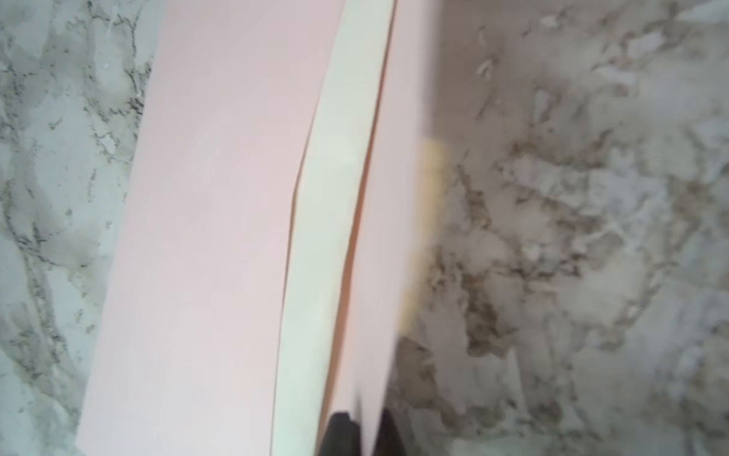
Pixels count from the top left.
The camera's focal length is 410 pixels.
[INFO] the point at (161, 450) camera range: 14.2 cm
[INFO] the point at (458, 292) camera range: 9.7 cm
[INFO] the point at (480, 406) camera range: 9.3 cm
